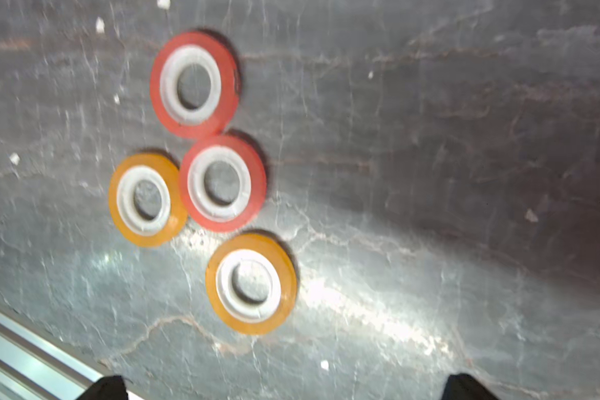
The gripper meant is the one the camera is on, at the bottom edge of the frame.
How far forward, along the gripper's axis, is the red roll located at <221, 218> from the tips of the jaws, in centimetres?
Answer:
11.0
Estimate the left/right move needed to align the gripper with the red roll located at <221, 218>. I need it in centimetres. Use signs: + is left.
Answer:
3.4
